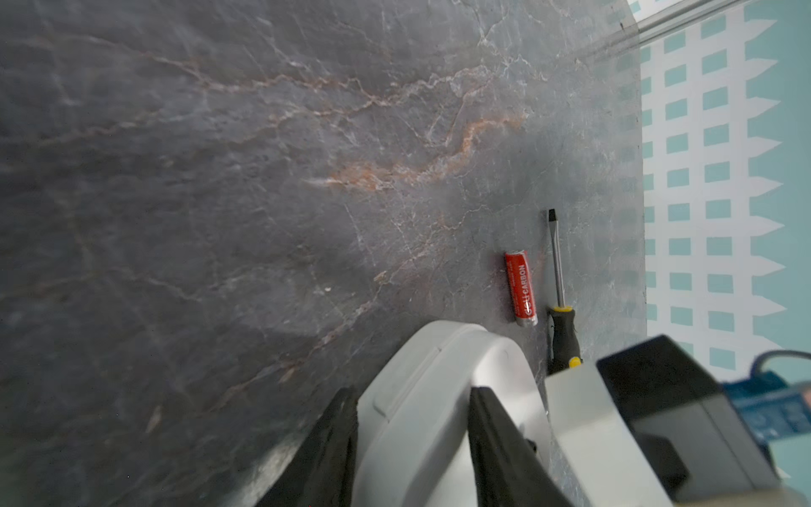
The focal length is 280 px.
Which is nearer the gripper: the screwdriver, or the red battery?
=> The red battery.
